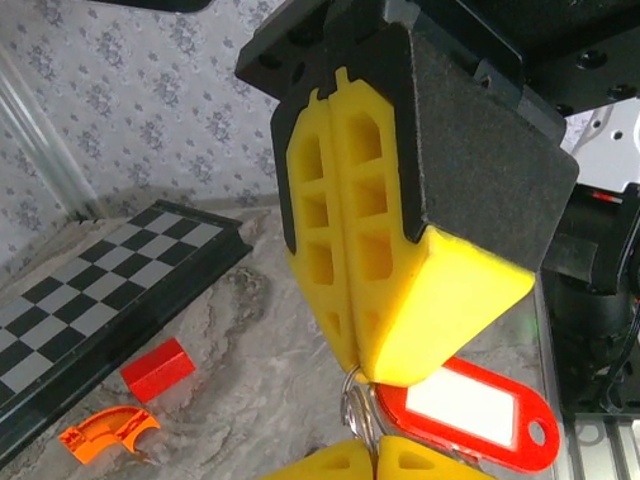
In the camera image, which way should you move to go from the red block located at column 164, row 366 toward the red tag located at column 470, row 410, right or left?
Right.
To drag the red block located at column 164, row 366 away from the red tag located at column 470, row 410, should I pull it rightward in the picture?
No.
